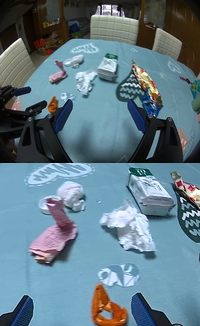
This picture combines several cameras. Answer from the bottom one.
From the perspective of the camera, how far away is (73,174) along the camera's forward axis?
0.355 m

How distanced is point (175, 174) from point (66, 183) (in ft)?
0.755

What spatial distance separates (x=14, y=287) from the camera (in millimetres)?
179

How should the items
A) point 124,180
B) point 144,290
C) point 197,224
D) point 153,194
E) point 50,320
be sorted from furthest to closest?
point 124,180
point 197,224
point 153,194
point 144,290
point 50,320

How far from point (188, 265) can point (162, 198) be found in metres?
0.108

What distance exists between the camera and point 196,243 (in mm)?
237

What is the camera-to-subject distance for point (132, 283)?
0.627ft

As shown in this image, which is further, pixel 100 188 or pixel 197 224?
pixel 100 188

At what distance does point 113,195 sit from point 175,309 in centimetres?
22.3

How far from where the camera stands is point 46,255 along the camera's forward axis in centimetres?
19.3

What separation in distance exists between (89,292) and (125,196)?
199mm

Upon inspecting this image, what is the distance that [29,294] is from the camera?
175 mm

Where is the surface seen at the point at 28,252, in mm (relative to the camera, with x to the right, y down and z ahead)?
(-99, 11, 214)

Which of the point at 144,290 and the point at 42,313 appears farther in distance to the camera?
the point at 144,290

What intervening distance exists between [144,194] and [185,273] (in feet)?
0.425

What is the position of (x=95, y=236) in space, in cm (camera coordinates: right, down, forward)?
(-0.7, -1.1, 23.5)

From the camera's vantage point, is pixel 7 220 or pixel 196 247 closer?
pixel 196 247

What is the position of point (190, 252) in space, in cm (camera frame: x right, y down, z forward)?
(13.8, 1.0, 22.5)

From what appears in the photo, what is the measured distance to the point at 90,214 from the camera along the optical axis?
0.264m

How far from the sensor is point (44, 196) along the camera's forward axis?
11.70 inches

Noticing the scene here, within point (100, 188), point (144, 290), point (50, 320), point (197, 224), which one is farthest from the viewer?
point (100, 188)

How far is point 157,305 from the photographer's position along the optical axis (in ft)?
0.570

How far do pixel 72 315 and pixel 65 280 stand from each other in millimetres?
45
